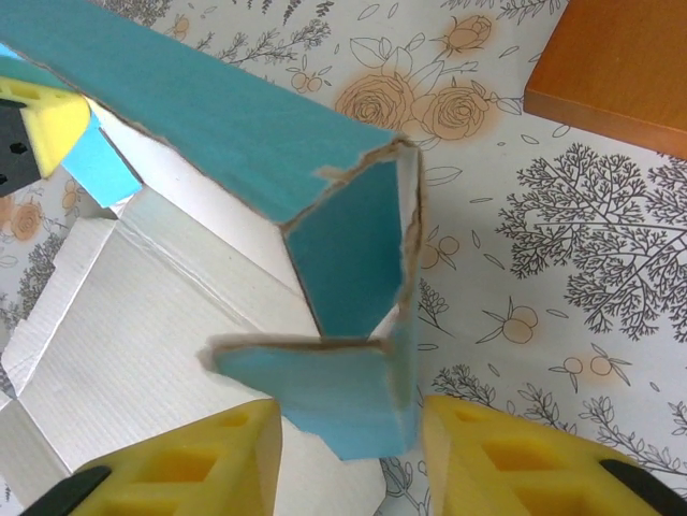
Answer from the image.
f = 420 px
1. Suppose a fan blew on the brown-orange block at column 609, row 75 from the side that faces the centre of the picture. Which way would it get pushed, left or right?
right
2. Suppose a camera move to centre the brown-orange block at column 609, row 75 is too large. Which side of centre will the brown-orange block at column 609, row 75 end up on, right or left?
left
